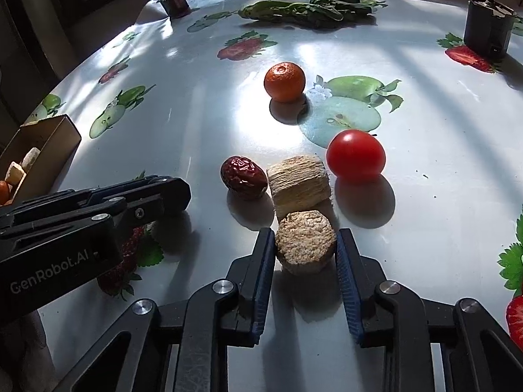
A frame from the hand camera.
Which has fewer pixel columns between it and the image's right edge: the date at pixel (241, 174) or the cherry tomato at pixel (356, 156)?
the cherry tomato
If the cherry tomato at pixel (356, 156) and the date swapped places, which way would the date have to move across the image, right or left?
right
